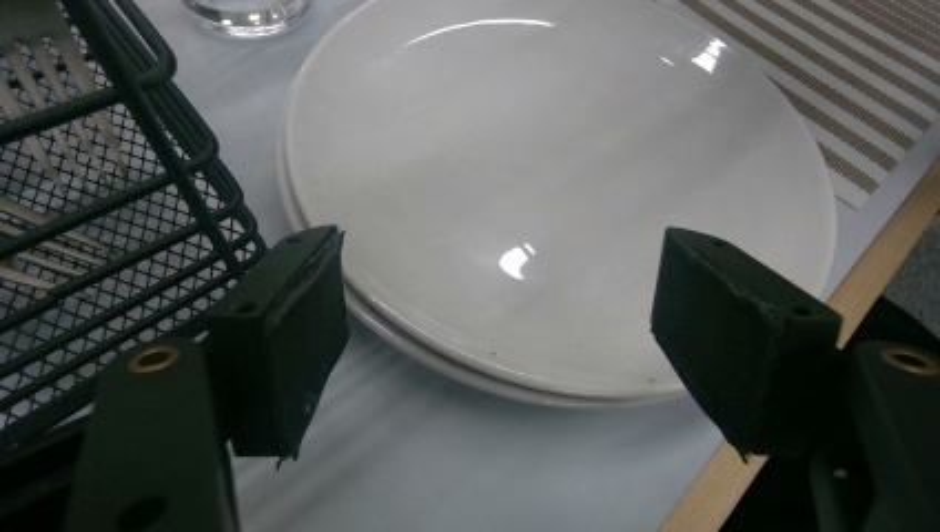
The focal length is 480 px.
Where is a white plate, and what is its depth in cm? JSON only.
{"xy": [555, 167], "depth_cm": 19.4}
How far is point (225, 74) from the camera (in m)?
0.203
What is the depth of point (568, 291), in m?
0.167
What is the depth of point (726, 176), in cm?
20.0
